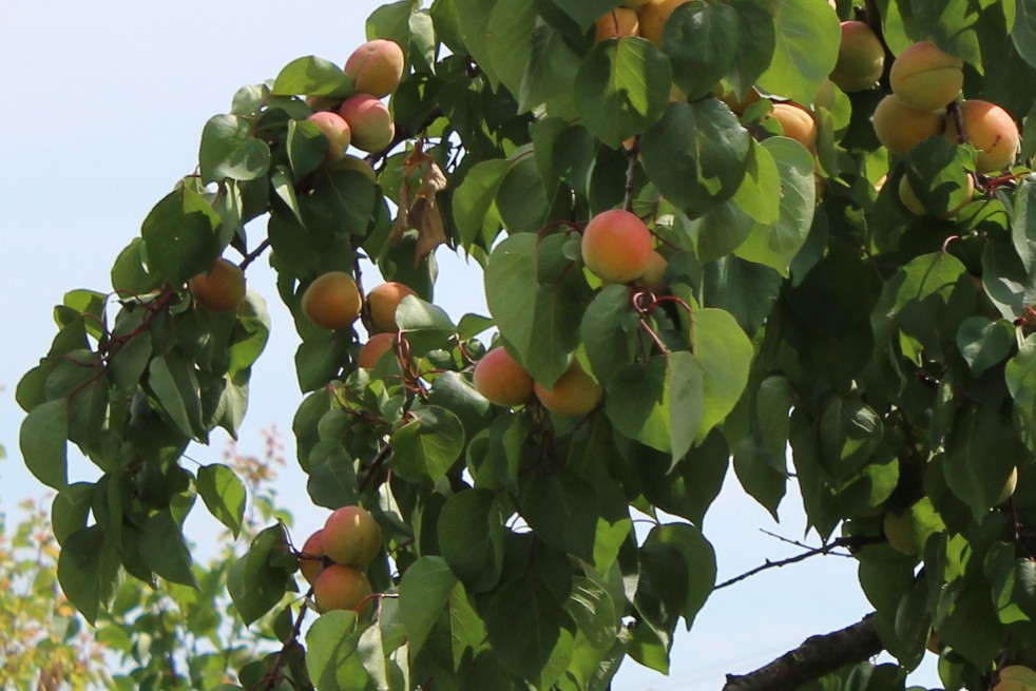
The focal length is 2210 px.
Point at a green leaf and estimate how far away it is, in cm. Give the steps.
Location: (791, 209)
Edges: (771, 267), (800, 144)
Apparent size = √((800 - 771)² + (267 - 144)²) = 126 px
Real size ≈ 7.3 cm
Distance from the camera = focal length · real size / apparent size = 2210 · 7.3 / 126 = 128.0 cm
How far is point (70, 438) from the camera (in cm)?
164.9
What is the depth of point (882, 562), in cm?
165.4
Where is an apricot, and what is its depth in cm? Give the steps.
Location: (926, 76)
Edges: (888, 73), (963, 79)
Apparent size = √((963 - 888)² + (79 - 73)²) = 75 px
Real size ≈ 4.9 cm
Distance from the camera = focal length · real size / apparent size = 2210 · 4.9 / 75 = 144.4 cm
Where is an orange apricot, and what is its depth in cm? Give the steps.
Location: (616, 246)
Edges: (606, 211), (627, 282)
Apparent size = √((627 - 606)² + (282 - 211)²) = 74 px
Real size ≈ 4.1 cm
Distance from the camera = focal length · real size / apparent size = 2210 · 4.1 / 74 = 122.4 cm
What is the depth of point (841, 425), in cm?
144.5
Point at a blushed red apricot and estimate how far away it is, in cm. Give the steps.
Location: (986, 134)
Edges: (960, 104), (1012, 161)
Apparent size = √((1012 - 960)² + (161 - 104)²) = 77 px
Real size ≈ 5.0 cm
Distance from the camera = focal length · real size / apparent size = 2210 · 5.0 / 77 = 143.5 cm
